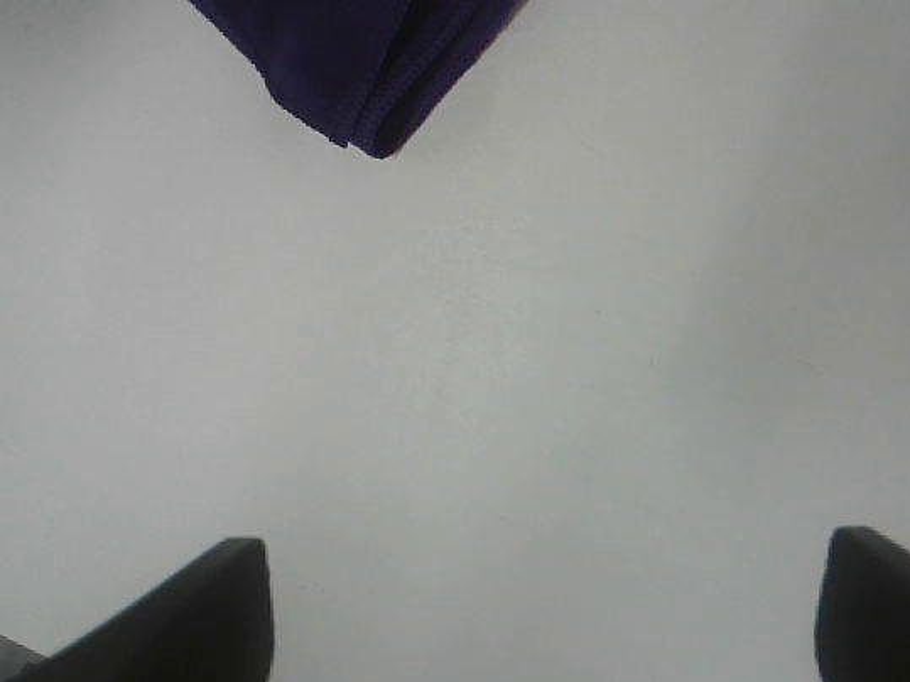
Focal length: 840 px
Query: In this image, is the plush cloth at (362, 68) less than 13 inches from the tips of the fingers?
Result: Yes.
